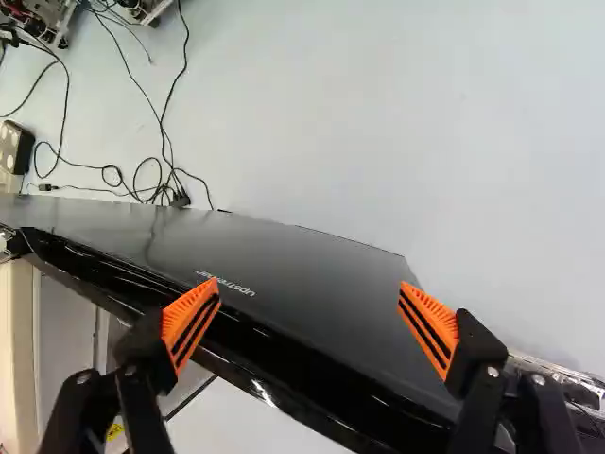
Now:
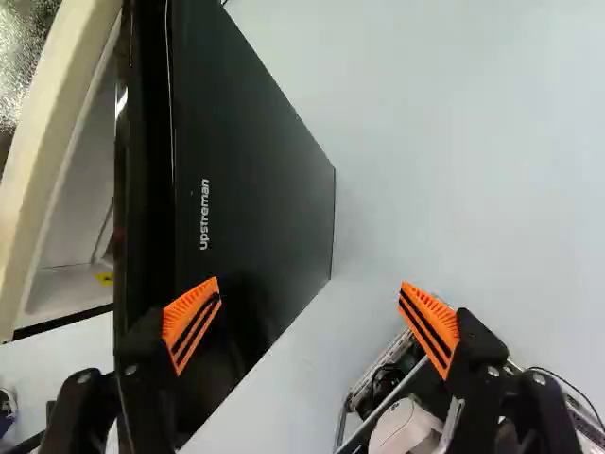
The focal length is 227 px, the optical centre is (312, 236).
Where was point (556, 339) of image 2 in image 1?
[565, 325]
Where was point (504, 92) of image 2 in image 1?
[421, 112]
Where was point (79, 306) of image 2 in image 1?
out of view
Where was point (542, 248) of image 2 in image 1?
[514, 241]
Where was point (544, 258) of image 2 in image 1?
[521, 250]
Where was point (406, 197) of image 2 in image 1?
[370, 232]
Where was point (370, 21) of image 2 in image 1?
[284, 92]
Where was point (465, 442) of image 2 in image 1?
on the gripper
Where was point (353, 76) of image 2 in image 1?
[286, 142]
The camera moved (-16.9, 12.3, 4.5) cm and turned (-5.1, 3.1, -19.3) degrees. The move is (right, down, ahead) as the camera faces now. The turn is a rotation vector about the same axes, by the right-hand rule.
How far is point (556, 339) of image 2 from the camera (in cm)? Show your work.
In image 1: (565, 325)
Lens distortion: too large to triangulate
Estimated depth ≈ 73.2 cm
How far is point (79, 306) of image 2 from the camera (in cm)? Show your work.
In image 1: out of view, so can't triangulate
Estimated depth ≈ 33.0 cm
